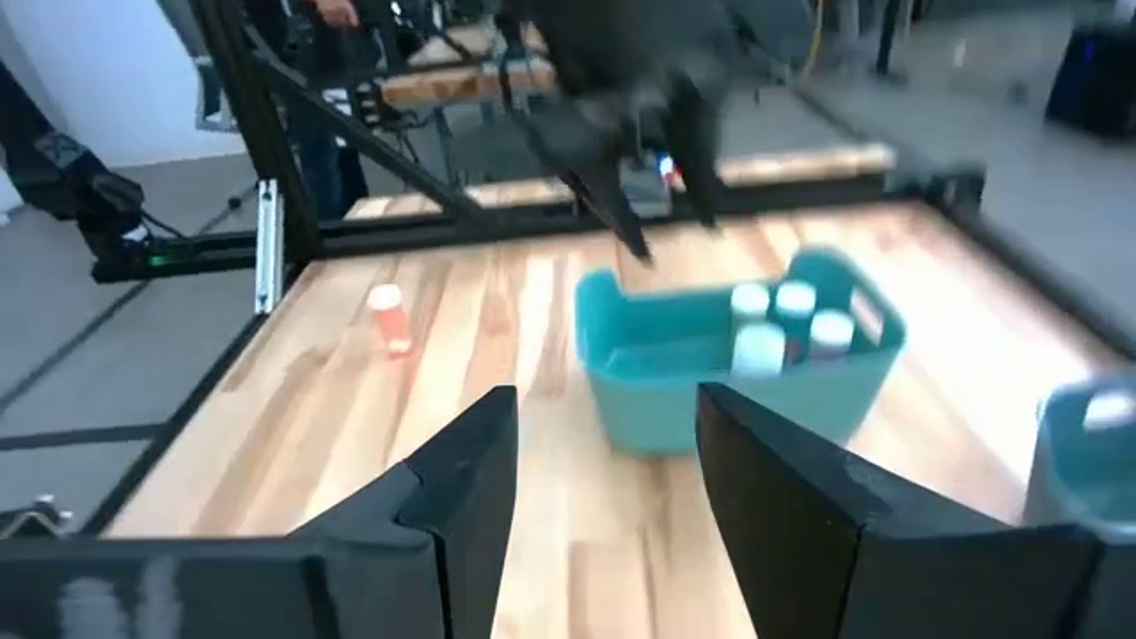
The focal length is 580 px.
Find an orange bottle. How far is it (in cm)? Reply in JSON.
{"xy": [387, 318], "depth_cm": 49.9}
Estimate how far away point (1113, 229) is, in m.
1.951
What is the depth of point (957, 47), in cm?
400.9
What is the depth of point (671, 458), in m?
0.382
